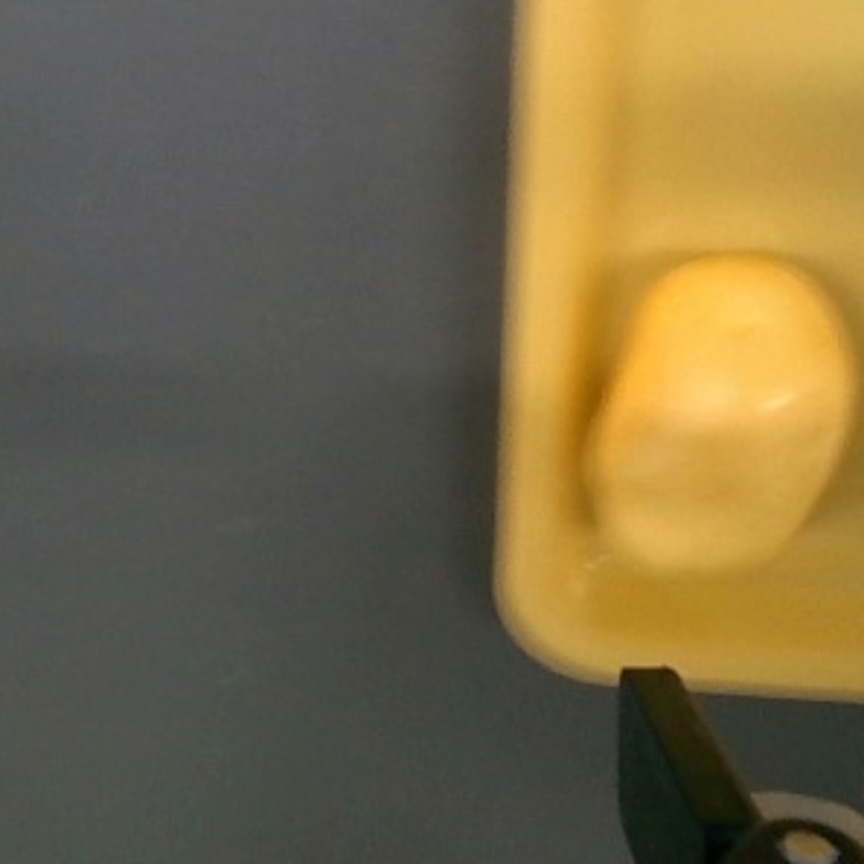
State which way the potato must move sideways for it to be horizontally centred in the photo.
left
Would you say the potato is narrower than 4.3 centimeters?
no
